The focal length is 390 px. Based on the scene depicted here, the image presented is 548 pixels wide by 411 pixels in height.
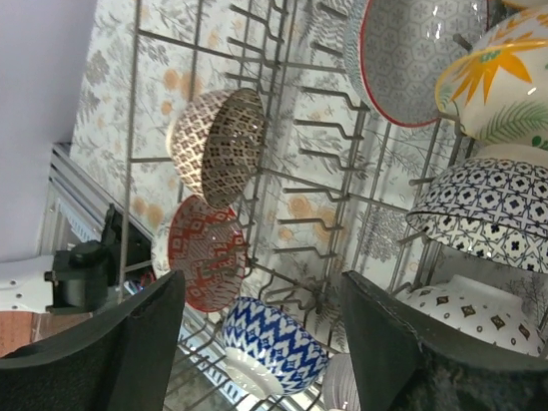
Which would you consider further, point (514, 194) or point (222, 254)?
point (222, 254)

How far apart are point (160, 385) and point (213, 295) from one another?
29.6 cm

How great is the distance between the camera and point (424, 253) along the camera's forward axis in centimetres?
37.4

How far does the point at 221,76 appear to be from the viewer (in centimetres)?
48.5

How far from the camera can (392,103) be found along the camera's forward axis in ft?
0.92

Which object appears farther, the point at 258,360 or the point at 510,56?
the point at 258,360

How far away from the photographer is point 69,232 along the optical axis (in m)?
0.76

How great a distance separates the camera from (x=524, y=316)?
0.890 ft

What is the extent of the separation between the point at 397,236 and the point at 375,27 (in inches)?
7.89

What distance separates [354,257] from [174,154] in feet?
0.66

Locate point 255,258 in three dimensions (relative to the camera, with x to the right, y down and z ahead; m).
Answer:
(-0.023, 0.061, 0.445)

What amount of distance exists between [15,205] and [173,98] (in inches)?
17.49

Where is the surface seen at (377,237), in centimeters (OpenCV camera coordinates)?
(10.5, 3.3, 40.0)

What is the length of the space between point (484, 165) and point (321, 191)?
204 millimetres

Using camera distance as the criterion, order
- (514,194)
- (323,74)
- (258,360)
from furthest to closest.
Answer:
(323,74) > (258,360) > (514,194)

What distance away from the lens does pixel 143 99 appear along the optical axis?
0.57 meters

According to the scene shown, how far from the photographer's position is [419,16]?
286mm

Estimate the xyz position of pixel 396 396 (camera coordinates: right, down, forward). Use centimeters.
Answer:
(2.7, 4.3, 8.6)

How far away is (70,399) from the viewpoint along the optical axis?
0.200 feet

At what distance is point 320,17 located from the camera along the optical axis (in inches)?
15.89

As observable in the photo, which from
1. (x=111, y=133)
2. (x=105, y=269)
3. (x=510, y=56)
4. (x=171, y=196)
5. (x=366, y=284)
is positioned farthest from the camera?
(x=111, y=133)

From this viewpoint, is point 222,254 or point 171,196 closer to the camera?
point 222,254

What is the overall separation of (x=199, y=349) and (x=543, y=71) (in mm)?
499
